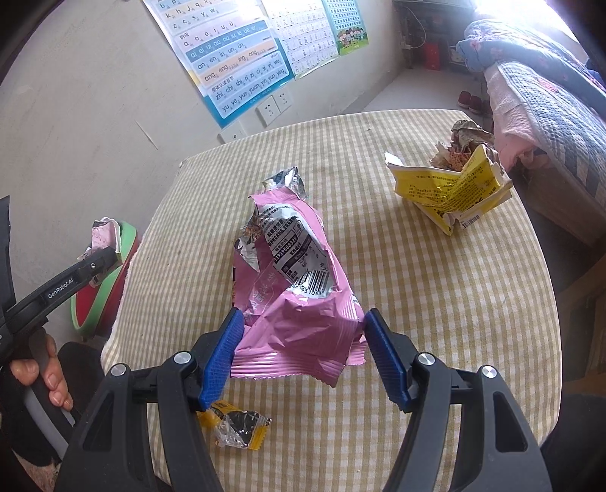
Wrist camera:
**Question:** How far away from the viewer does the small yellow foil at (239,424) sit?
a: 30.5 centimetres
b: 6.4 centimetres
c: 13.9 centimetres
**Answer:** c

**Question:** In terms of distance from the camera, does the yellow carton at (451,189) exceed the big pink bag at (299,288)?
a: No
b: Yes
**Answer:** b

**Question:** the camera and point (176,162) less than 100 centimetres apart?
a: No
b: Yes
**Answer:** b

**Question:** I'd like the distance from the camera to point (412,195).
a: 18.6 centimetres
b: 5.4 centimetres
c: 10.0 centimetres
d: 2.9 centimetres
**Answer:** a

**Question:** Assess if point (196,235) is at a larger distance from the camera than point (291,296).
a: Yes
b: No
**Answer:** a

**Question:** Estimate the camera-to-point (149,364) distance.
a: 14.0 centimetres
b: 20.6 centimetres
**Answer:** b

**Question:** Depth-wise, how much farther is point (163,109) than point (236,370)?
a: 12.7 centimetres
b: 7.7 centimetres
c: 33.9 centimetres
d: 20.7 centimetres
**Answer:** c

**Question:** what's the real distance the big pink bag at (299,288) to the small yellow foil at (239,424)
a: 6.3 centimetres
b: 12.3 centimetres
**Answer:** b

